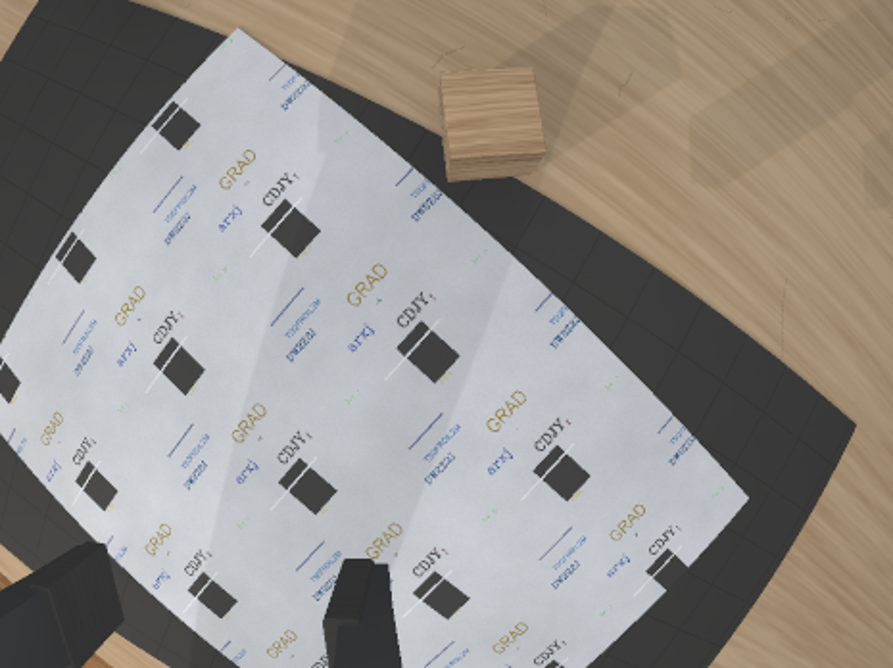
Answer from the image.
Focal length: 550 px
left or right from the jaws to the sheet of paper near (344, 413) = right
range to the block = 16.4 cm
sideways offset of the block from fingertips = right: 6.9 cm
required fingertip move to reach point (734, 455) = right: 17.7 cm / up: 0.5 cm / forward: 9.3 cm
